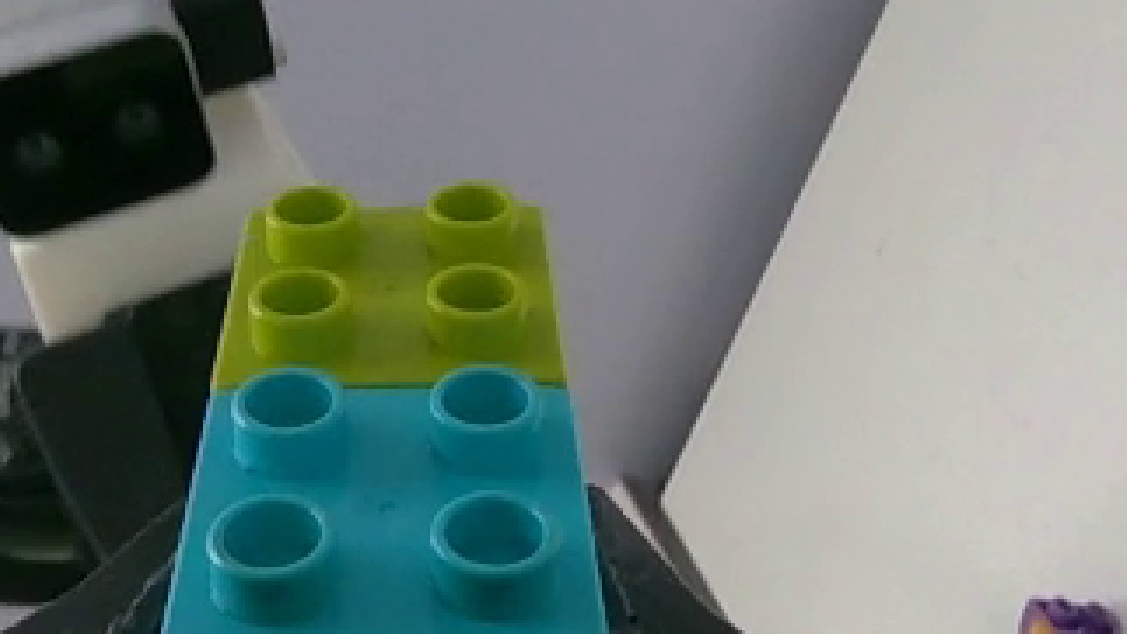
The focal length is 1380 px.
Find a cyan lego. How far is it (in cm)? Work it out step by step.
Position in the image: (383, 628)
Endpoints: (169, 597), (600, 597)
Apparent size = 600 - 169 = 431 px
Physical size ~ 3.2 cm
Distance from the camera = focal length * physical size / apparent size = 1380 * 3.2 / 431 = 10.2 cm
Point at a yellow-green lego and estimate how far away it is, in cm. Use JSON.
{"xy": [383, 295], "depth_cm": 13.3}
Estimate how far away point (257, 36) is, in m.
0.237
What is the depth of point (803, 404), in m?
0.704
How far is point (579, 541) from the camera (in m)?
0.106
